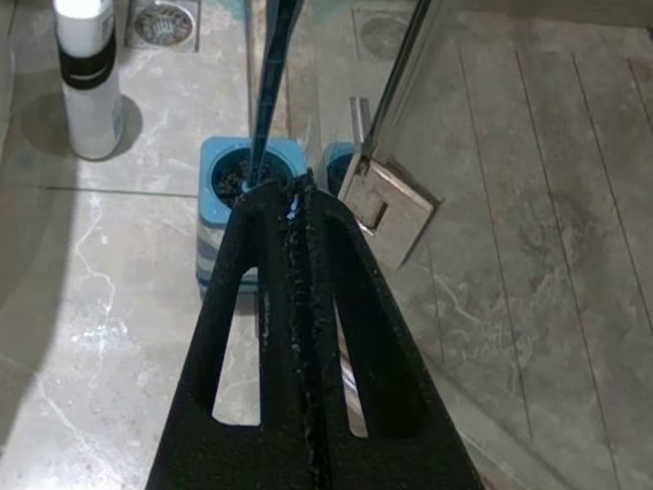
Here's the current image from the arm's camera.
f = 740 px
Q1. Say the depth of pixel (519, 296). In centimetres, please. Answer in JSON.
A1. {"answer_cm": 53.3}

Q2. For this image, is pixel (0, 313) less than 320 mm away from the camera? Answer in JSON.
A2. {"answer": false}

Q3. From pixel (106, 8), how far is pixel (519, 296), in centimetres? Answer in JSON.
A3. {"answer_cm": 48.2}

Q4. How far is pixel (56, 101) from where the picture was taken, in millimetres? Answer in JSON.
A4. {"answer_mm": 903}

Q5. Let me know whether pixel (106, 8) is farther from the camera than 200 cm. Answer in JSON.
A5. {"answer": false}

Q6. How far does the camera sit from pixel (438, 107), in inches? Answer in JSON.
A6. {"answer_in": 18.1}

